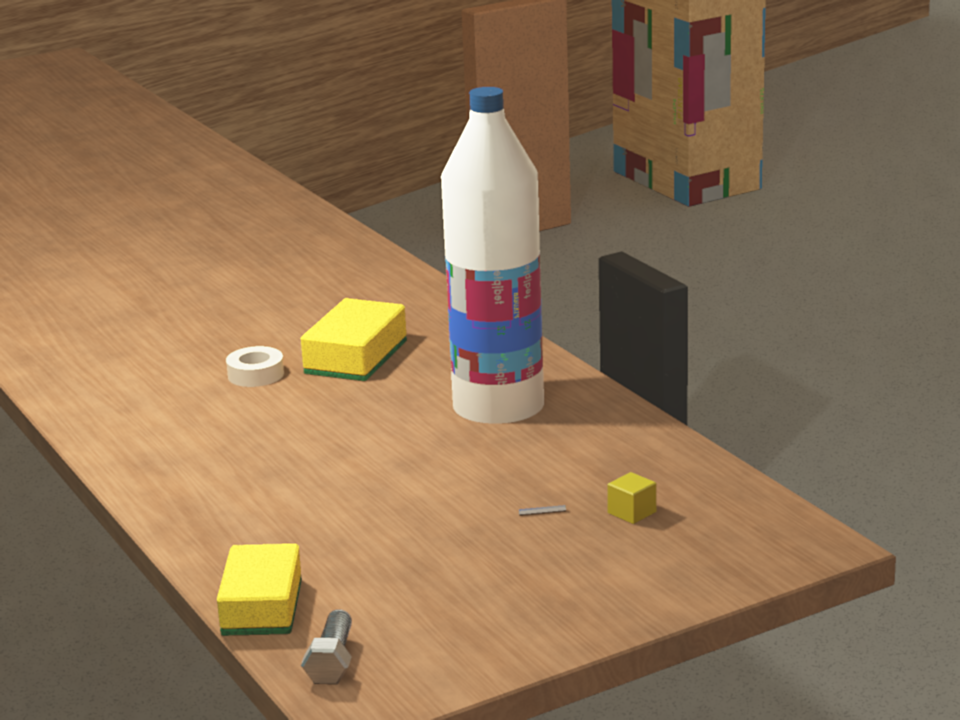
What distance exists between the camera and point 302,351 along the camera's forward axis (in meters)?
1.97

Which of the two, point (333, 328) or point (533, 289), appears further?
point (333, 328)

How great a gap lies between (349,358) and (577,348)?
2.21 metres

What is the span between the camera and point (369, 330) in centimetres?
196.8

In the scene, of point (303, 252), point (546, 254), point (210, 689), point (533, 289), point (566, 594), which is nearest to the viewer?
point (566, 594)

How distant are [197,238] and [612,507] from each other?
855 millimetres

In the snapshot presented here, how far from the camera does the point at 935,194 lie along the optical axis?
4917 millimetres

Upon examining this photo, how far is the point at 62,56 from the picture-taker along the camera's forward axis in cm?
314.8

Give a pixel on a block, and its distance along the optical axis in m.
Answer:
[632,497], 1.655 m

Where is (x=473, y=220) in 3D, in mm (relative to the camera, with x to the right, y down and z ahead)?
(-6, -126, 1776)

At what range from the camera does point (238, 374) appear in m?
1.95

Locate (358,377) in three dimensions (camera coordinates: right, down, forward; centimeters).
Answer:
(-12.1, 1.7, 195.4)

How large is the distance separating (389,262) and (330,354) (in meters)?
0.32

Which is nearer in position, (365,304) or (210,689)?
(365,304)

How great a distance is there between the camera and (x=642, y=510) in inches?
65.67

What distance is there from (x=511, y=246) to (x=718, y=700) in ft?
4.37

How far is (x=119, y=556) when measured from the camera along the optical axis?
3.40 meters

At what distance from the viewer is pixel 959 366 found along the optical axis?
397.4 centimetres
